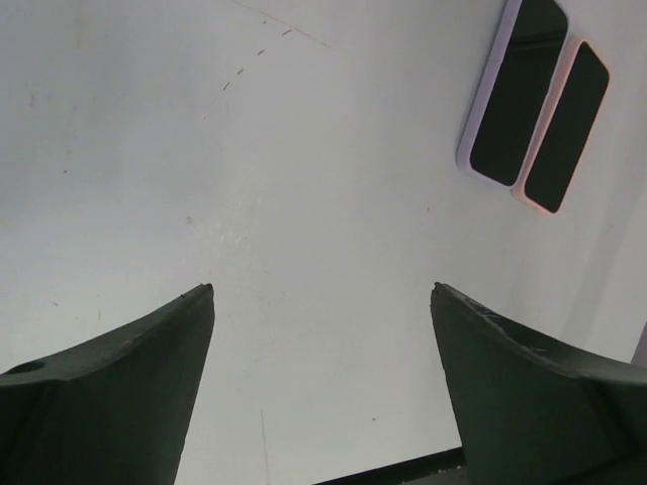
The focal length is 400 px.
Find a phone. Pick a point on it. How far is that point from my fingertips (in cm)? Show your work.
Where the fingertips would meet: pixel (322, 292), depth ≈ 14.9 cm
Phone: pixel (571, 108), depth ≈ 35.5 cm
Ahead = object depth - fingertip depth = 35.5 - 14.9 = 20.6 cm
Right of the fingertips ≈ 22.4 cm
Down from the fingertips ≈ -14.2 cm
Distance = √(ahead² + right² + down²) = √(20.6² + 22.4² + (-14.2)²) = 33.6 cm
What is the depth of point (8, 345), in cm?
17.9
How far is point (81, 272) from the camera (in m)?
0.187
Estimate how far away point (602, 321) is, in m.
0.539
